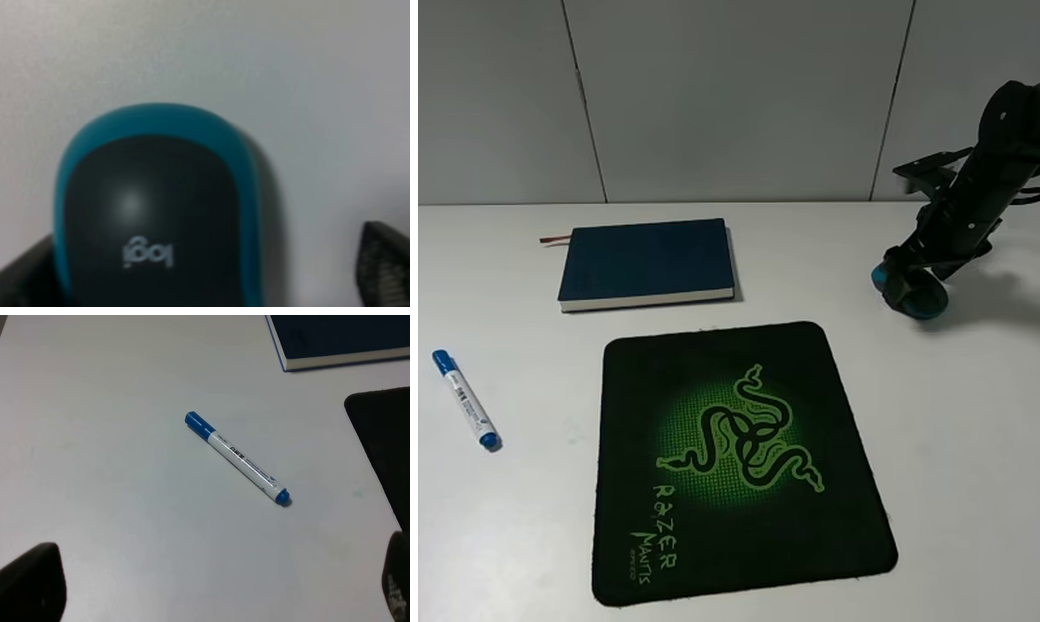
Compute the depth of the mouse near x=157, y=211 in camera coordinates.
A) 11 inches
B) 6 inches
C) 2 inches
D) 3 inches
Answer:
D
distance camera pixel x=379, y=111
A) 2 inches
B) 1 inch
C) 9 inches
D) 5 inches
Answer:
D
Pixel x=193, y=65 — depth?
A) 5 inches
B) 9 inches
Answer:
A
What depth does the camera see pixel x=186, y=187 at?
A) 1 inch
B) 3 inches
C) 2 inches
Answer:
B
closer one? pixel x=104, y=271 / pixel x=335, y=21
A) pixel x=104, y=271
B) pixel x=335, y=21
Answer:
A
Please tell me the depth of pixel x=290, y=85 as seen from the camera.
A) 9 inches
B) 5 inches
Answer:
B
depth of pixel x=43, y=105
A) 5 inches
B) 3 inches
Answer:
A
Estimate the distance that separates pixel x=335, y=21 and the mouse near x=157, y=211.
A) 7 inches
B) 3 inches
Answer:
B
